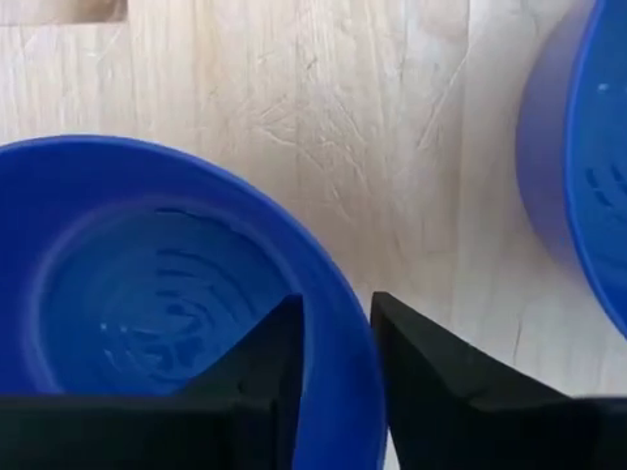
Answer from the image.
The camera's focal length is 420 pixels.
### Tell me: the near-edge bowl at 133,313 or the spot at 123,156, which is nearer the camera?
the spot at 123,156

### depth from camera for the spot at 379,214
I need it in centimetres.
approximately 12.7 centimetres

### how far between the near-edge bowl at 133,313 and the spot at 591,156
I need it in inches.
approximately 5.6 inches

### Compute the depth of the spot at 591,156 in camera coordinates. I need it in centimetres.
approximately 12.3 centimetres

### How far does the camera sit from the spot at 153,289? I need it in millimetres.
approximately 124 millimetres

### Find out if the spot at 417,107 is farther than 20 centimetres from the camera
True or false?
false

